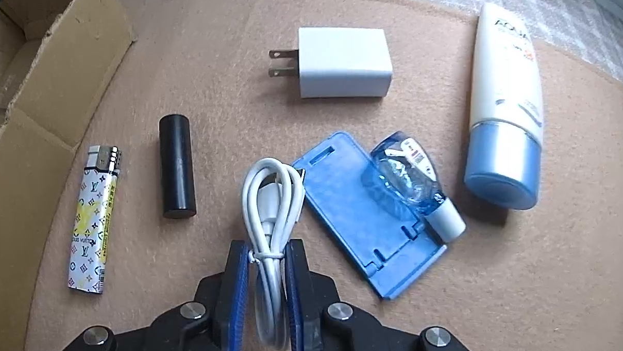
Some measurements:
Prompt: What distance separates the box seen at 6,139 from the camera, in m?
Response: 0.115 meters.

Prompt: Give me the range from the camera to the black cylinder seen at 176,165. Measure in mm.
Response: 149 millimeters.

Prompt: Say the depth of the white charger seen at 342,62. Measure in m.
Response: 0.147 meters.

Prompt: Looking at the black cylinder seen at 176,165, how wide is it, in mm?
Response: 17 millimeters.

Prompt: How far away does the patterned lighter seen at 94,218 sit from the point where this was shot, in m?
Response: 0.149 meters.

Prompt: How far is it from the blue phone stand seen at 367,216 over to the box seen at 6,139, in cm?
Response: 17.6 centimeters.

